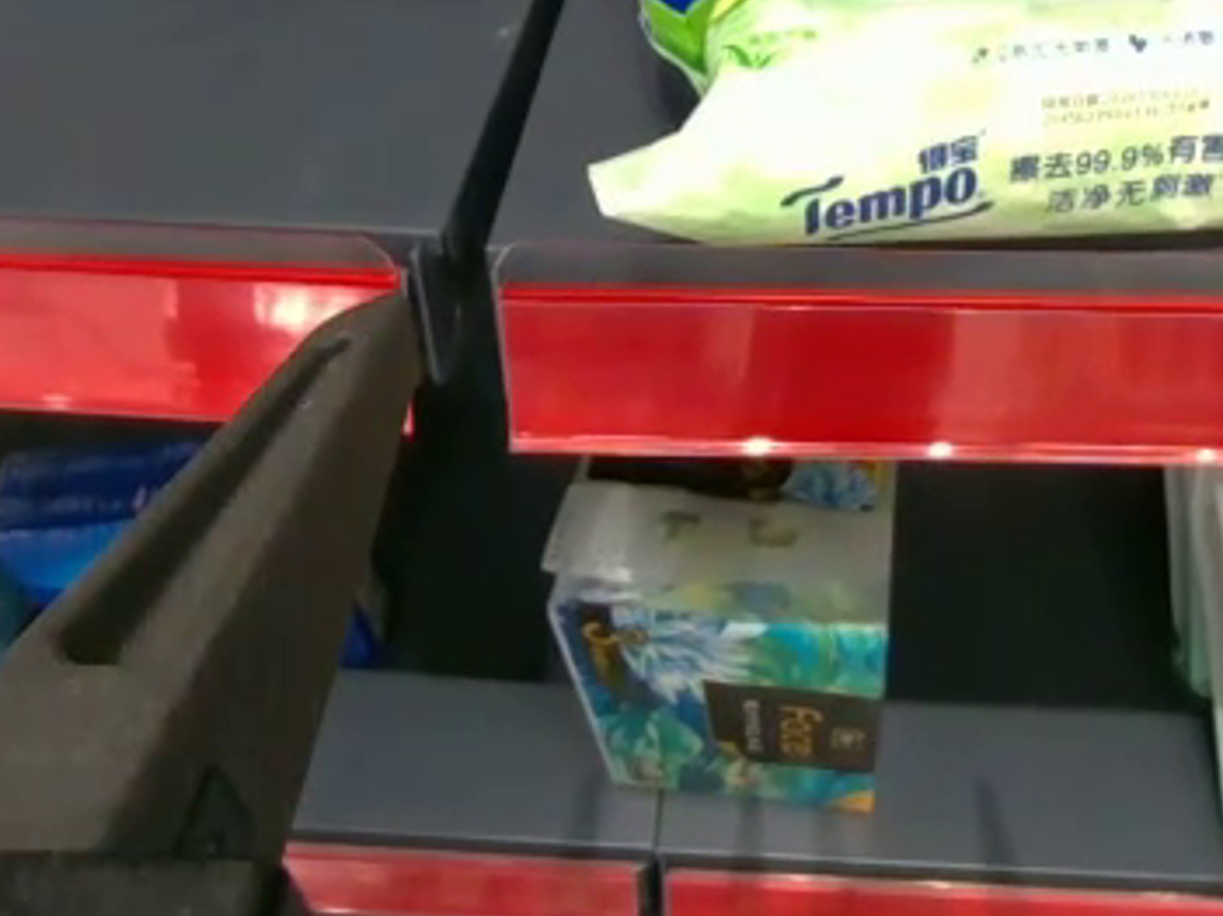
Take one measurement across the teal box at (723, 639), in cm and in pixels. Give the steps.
True span ~ 13.4 cm
Edges: (559, 639), (886, 639)
Span in the image = 886 - 559 = 327 px
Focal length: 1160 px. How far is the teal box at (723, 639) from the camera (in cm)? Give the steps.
Depth = focal length * true span / span in the image = 1160 * 13.4 / 327 = 47.5 cm
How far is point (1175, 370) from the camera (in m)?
0.240
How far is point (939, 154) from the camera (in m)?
0.216
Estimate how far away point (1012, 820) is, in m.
0.573
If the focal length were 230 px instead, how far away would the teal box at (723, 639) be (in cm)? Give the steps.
Depth = focal length * true span / span in the image = 230 * 13.4 / 327 = 9.4 cm
